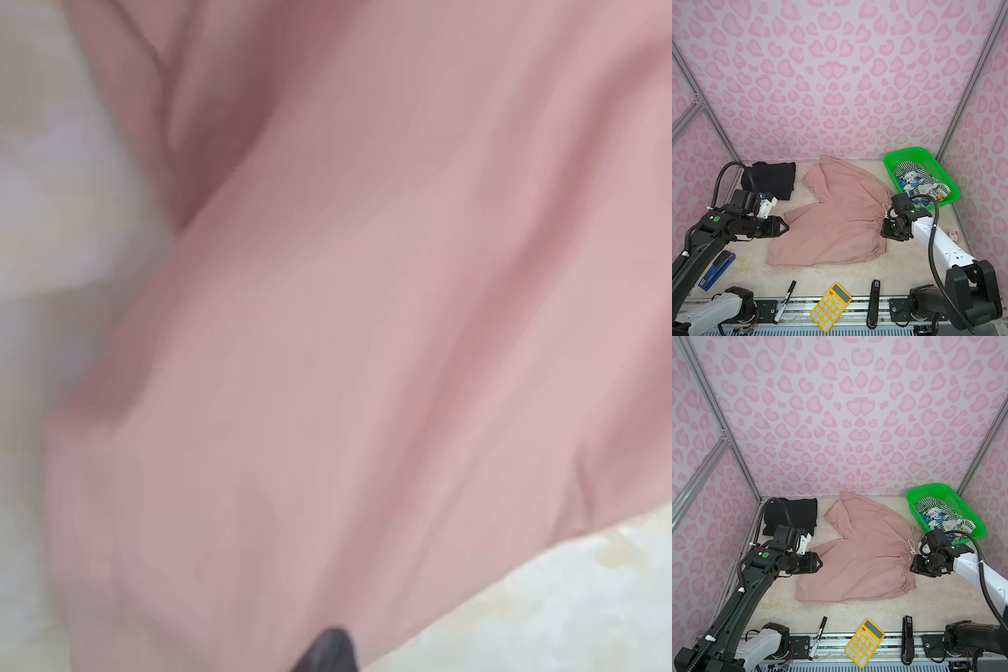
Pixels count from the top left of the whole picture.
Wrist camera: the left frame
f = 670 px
<question>please estimate depth for the spot at [641, 541]</question>
<answer>approximately 297 millimetres</answer>
<question>Depth reading at the spot at [510, 592]?</question>
<answer>approximately 290 millimetres</answer>
<question>What depth does the camera see the spot at [2, 516] at?</question>
<answer>approximately 264 millimetres</answer>
<question>Measured from the camera, is the spot at [169, 361] farther than the spot at [508, 504]?</question>
<answer>no</answer>
<question>I'd like the distance from the camera to the spot at [615, 438].</question>
<answer>approximately 289 millimetres</answer>
